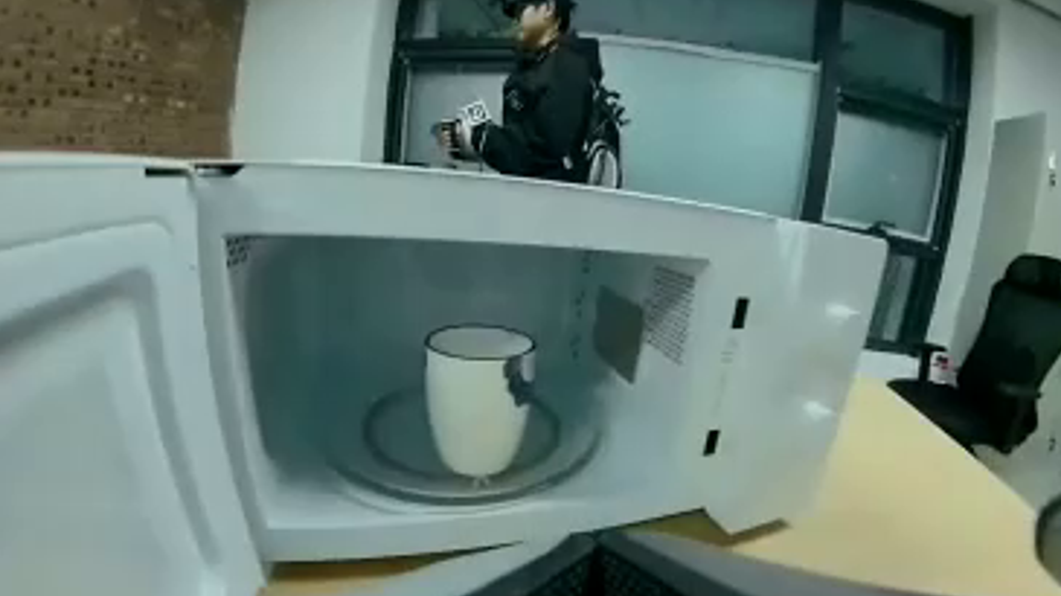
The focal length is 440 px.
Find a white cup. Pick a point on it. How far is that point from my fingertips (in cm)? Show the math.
Where the fingertips would meet: at (609, 530), depth ≈ 11.0 cm
White cup: at (481, 396), depth ≈ 27.7 cm
Forward = object depth − fingertip depth = 27.7 − 11.0 = 16.7 cm
Right of the fingertips ≈ -7.1 cm
Down from the fingertips ≈ -1.0 cm
Distance = √(forward² + right² + down²) = √(16.7² + (-7.1)² + (-1.0)²) = 18.2 cm
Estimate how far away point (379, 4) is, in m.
2.15
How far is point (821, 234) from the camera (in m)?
0.26
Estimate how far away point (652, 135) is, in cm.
246.3
